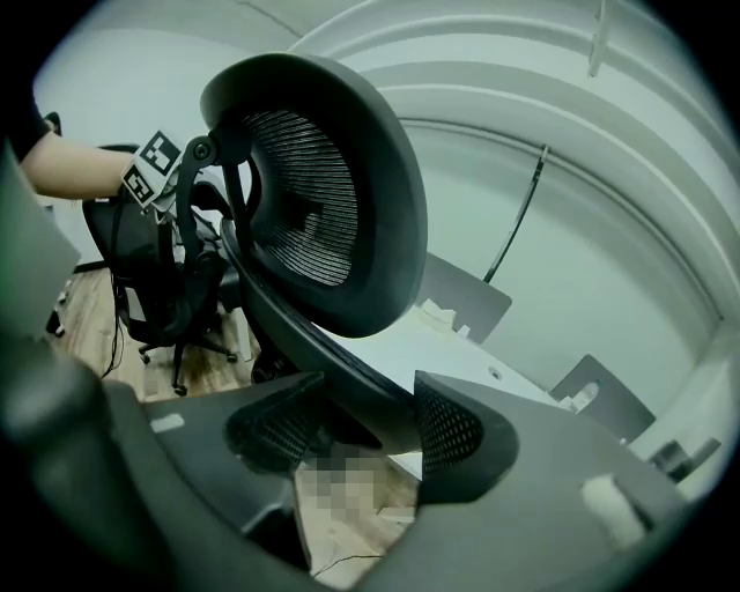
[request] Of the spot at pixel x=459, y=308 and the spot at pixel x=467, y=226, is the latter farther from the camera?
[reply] yes
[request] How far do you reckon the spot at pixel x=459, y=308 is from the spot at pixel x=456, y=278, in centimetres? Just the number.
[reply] 12.7
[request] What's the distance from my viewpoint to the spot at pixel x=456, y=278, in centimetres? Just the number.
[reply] 66.0
